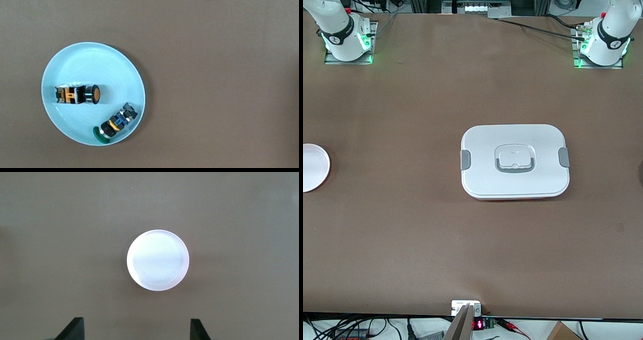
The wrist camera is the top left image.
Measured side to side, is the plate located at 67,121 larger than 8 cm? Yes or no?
yes
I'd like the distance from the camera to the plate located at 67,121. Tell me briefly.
The camera is separated from the plate located at 67,121 by 54.3 cm.
